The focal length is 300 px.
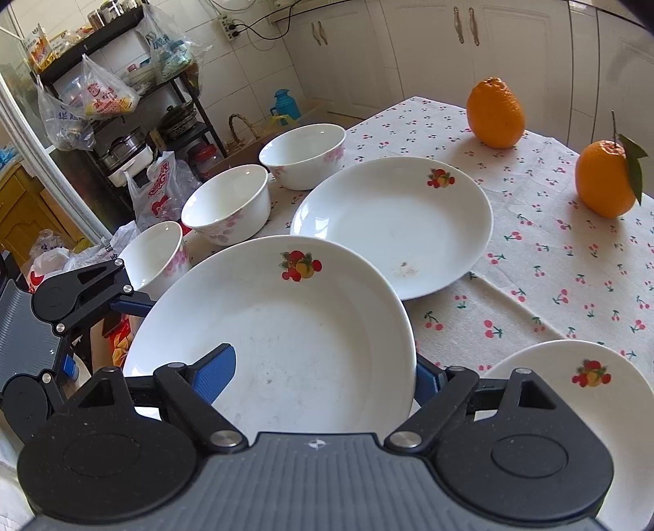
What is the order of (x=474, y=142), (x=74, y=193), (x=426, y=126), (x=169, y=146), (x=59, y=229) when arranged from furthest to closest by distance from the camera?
(x=169, y=146) > (x=59, y=229) > (x=74, y=193) > (x=426, y=126) > (x=474, y=142)

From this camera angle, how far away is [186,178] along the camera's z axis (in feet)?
3.74

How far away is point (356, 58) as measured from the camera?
1170 millimetres

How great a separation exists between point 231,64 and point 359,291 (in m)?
1.83

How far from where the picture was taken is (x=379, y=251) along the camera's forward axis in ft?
0.90

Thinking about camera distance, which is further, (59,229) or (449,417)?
(59,229)

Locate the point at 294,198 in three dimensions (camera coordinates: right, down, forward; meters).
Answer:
(-0.027, -0.101, 0.365)

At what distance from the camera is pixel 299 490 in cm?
4.1

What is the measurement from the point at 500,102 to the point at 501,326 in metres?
0.27

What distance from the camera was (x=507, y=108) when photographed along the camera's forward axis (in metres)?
0.27

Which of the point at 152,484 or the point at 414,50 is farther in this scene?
the point at 414,50

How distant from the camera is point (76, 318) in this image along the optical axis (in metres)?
0.17

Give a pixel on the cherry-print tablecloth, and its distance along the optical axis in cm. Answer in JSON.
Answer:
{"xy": [552, 286], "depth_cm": 19.8}

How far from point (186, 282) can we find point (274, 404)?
98mm

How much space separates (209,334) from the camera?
7.32 inches

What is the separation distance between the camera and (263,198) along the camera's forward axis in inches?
12.29

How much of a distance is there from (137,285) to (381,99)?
1.40 m

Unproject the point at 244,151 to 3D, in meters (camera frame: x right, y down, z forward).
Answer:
(-0.273, -0.492, 1.065)
